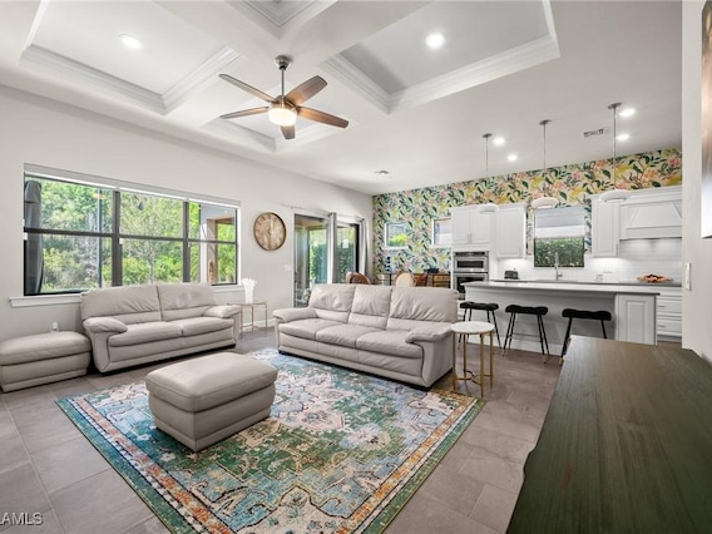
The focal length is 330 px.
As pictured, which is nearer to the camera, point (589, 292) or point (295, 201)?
point (589, 292)

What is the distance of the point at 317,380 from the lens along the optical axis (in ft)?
11.3

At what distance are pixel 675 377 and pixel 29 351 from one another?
4.79 metres

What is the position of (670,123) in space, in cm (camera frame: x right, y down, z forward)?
(412, -188, 429)

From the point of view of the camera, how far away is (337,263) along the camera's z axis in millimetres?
7771

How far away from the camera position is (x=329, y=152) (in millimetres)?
5515

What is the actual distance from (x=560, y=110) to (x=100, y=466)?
5.46m

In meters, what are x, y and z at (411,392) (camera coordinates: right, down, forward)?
(0.53, 1.19, 3.09)

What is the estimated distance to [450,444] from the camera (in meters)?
2.24

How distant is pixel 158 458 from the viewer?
2.10 meters

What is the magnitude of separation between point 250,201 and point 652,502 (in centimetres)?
615

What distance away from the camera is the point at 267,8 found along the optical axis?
256 centimetres

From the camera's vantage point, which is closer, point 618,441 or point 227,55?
point 618,441

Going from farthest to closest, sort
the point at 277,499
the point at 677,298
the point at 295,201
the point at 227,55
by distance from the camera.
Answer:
the point at 295,201
the point at 677,298
the point at 227,55
the point at 277,499

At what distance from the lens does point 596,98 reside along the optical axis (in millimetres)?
3655

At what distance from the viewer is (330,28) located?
2568mm

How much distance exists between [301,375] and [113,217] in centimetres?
342

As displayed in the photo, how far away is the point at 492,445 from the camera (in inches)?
87.8

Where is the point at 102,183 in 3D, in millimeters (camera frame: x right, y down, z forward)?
(-3317, -1087, 4303)

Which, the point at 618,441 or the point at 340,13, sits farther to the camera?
the point at 340,13

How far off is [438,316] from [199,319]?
3.24m

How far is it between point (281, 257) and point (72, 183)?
3.30 metres

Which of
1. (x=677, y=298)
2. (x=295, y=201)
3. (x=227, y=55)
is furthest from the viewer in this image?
(x=295, y=201)
